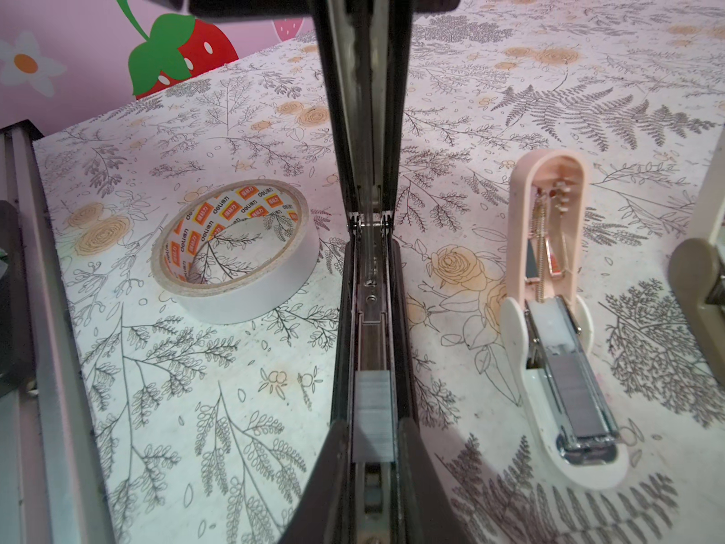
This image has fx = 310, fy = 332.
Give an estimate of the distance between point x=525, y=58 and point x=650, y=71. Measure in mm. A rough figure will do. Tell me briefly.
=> Straight line: 113 millimeters.
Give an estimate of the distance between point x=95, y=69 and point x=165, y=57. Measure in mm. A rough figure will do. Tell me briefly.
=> Straight line: 87 millimeters.
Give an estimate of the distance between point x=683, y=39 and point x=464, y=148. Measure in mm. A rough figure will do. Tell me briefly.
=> Straight line: 295 millimeters.
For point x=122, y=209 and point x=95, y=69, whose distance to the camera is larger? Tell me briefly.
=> Point x=95, y=69 lies farther out.
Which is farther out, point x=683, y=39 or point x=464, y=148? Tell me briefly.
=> Point x=683, y=39, it's more distant.
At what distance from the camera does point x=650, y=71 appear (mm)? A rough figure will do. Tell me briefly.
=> Point x=650, y=71 sits about 268 millimeters away.
